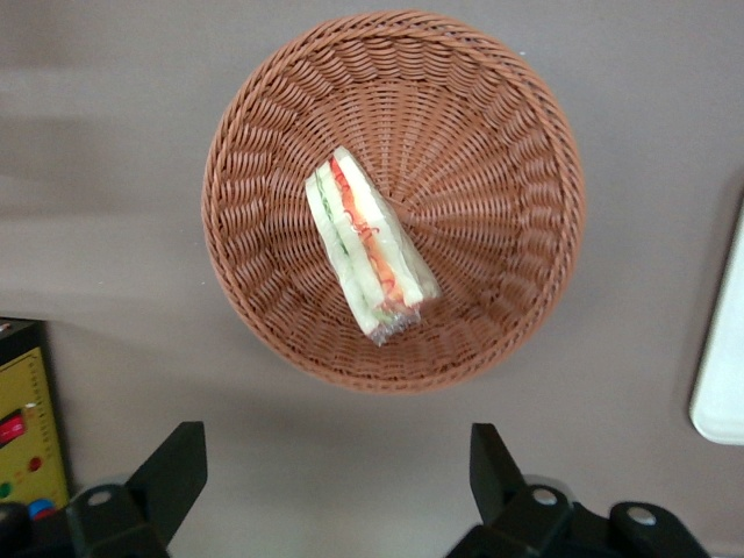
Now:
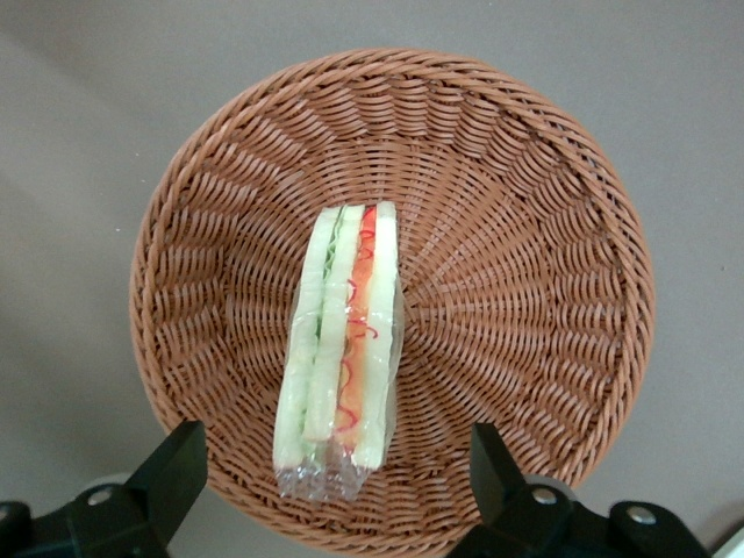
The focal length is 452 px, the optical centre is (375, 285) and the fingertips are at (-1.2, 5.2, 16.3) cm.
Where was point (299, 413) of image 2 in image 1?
[361, 299]
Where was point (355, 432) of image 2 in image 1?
[397, 287]
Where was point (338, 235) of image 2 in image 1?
[323, 190]
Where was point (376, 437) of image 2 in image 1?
[410, 282]
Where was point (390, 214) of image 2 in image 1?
[345, 155]
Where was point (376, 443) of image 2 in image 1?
[412, 285]
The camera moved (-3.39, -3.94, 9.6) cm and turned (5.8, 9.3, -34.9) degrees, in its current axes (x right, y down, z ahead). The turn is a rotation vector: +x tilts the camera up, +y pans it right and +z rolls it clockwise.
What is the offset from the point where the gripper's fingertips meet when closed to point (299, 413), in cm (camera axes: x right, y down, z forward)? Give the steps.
Match in image 1: (361, 299)
Lens distortion: small
Corrected for the turn = (361, 299) rotated by (-5.8, -9.3, 34.9) degrees = (271, 310)
Shift in y = 310 - 413 = -103 px
Pixels from centre = 310 - 285 = 25 px
Depth = (focal length * move down - pixels from centre * move ahead) / shift = (452 * (-3.94) - 25 * 9.6) / (-103) = (-1780.88 - 240) / (-103) = -2020.88 / (-103) = 19.6 cm
Right of the camera = (x - centre x) * depth / focal length = (299 - 375) * 19.6 / 452 = -3.3 cm
Down from the camera = (y - centre y) * depth / focal length = (413 - 285) * 19.6 / 452 = 5.6 cm
From the fingertips = (right, down, depth) - fingertips = (-3.3, 5.6, 19.6) - (-1.2, 5.2, 16.3) = (-2.1, 0.4, 3.3) cm
Is that point where the fingertips would close? no
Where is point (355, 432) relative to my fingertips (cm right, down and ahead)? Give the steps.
Match in image 1: (397, 287)
Lens distortion: small
Corrected for the turn = (397, 287) rotated by (-5.8, -9.3, 34.9) degrees = (309, 321)
Shift in y = 321 - 432 = -111 px
Pixels from centre = 321 - 285 = 36 px
Depth = (focal length * move down - pixels from centre * move ahead) / shift = (452 * (-3.94) - 36 * 9.6) / (-111) = (-1780.88 - 345.6) / (-111) = -2126.48 / (-111) = 19.2 cm
Right of the camera = (x - centre x) * depth / focal length = (355 - 375) * 19.2 / 452 = -0.8 cm
Down from the camera = (y - centre y) * depth / focal length = (432 - 285) * 19.2 / 452 = 6.2 cm
From the fingertips = (right, down, depth) - fingertips = (-0.8, 6.2, 19.2) - (-1.2, 5.2, 16.3) = (0.4, 1.0, 2.9) cm
Is that point where the fingertips would close? no
